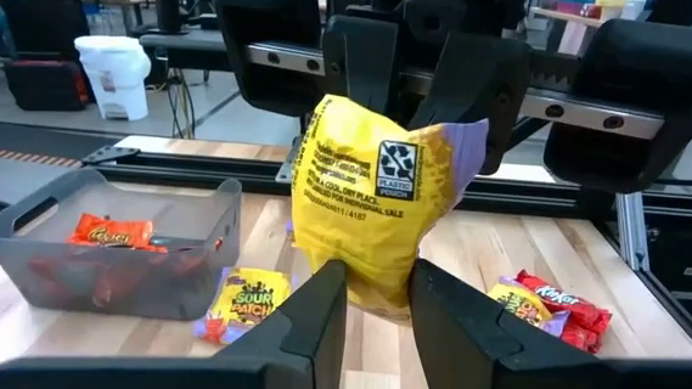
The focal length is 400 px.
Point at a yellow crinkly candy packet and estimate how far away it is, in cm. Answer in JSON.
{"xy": [383, 176], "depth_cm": 9.4}
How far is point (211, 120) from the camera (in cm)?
332.0
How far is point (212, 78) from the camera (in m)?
4.263
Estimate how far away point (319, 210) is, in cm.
10.3
